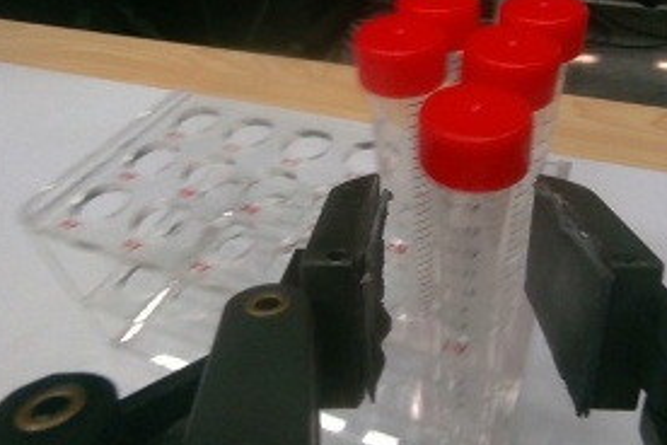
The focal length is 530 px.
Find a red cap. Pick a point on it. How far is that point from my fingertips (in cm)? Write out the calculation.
Where the fingertips would meet: at (446, 223), depth ≈ 11.2 cm
Red cap: at (474, 114), depth ≈ 9.1 cm
Ahead = object depth - fingertip depth = 9.1 - 11.2 = -2.1 cm
Right of the fingertips ≈ 0.3 cm
Down from the fingertips ≈ -2.0 cm
Total distance = sqrt(ahead^2 + right^2 + down^2) = sqrt((-2.1)^2 + 0.3^2 + (-2.0)^2) = 2.9 cm
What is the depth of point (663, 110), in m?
0.349
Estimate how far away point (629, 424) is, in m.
0.175
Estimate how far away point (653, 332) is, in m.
0.073
